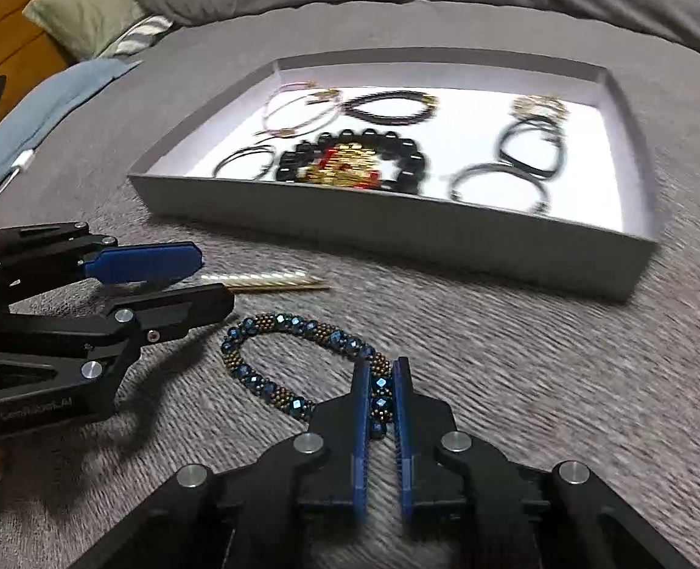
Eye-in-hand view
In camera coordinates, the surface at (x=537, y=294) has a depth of 13 centimetres.
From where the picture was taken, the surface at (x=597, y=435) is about 9 centimetres away.
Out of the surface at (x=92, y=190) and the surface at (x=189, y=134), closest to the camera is the surface at (x=189, y=134).
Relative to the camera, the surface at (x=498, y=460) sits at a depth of 7 centimetres.
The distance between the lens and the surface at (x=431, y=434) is 8 centimetres.
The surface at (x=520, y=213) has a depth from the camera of 12 centimetres.
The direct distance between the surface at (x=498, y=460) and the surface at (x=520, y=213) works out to 8 centimetres.
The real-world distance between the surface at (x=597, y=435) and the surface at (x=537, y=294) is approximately 6 centimetres.
